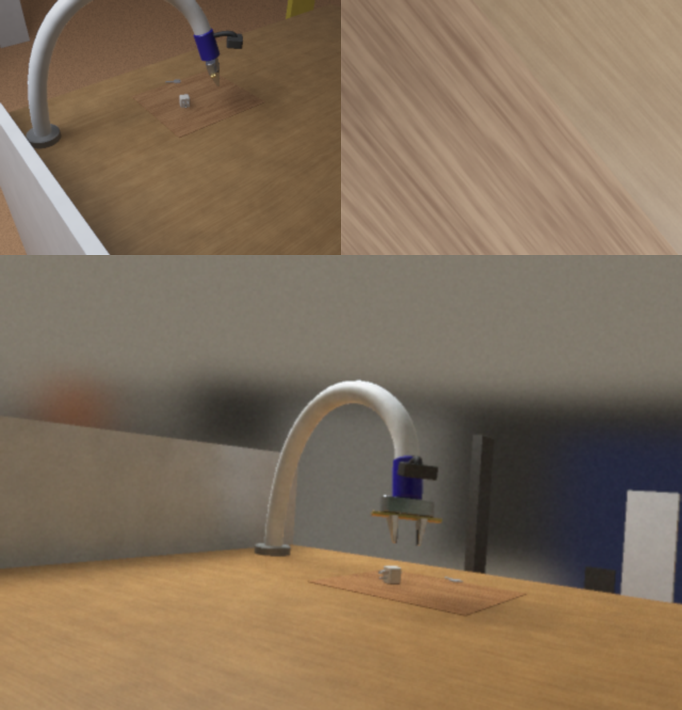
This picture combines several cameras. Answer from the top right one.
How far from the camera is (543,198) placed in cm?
20.3

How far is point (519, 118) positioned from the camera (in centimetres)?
20.1

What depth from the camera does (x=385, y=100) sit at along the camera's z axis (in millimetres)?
197

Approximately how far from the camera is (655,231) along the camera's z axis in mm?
207

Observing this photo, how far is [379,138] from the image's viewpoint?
7.75 inches

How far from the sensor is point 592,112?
0.674 feet

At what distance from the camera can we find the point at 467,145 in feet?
0.656

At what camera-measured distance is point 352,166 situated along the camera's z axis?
0.644 ft

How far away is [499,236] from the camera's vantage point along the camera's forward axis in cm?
20.2
